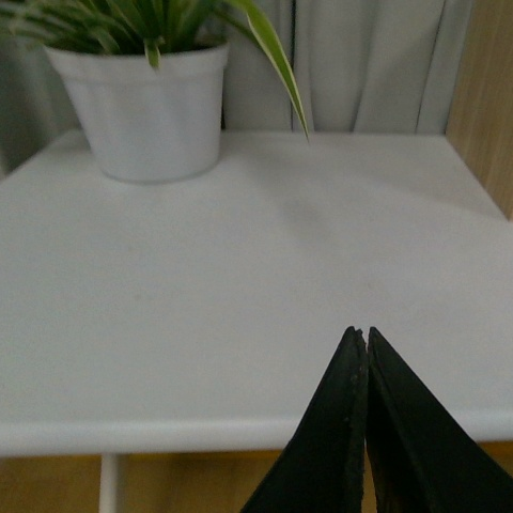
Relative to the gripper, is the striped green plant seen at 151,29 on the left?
yes
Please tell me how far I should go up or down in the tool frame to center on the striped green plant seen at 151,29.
up by 58 mm
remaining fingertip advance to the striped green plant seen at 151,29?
366 mm
